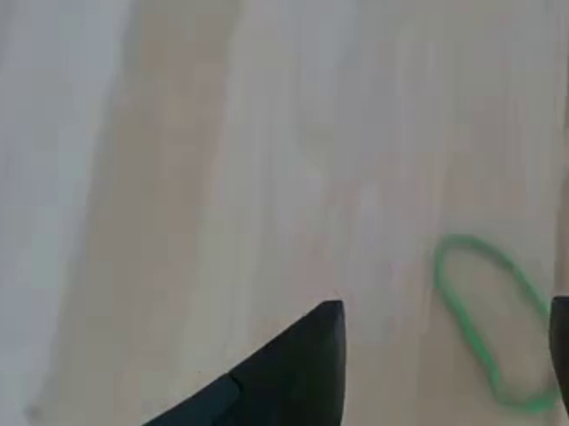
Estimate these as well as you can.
What depth would a depth sensor at the camera report for the spot at [342, 208]? (Unit: m)

0.222

So how far is the spot at [159, 342] from the spot at [234, 260]? (Unit: m)

0.041

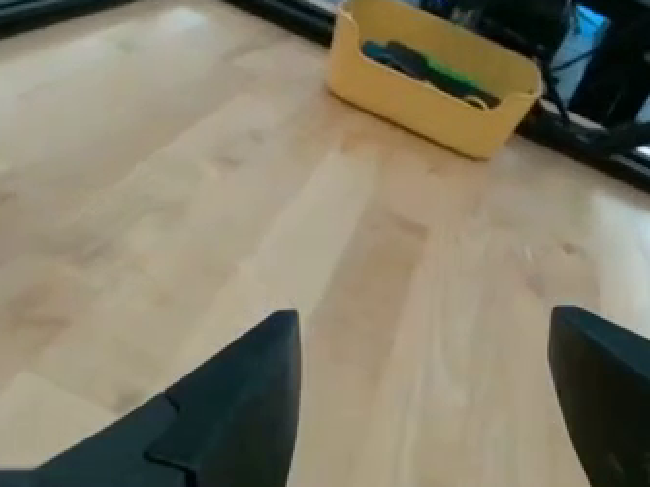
What depth would a depth sensor at the camera report for the spot at [517, 402]? (Unit: m)

0.338

So how far is the spot at [520, 259] from the spot at [429, 330]? (Unit: m)

0.139

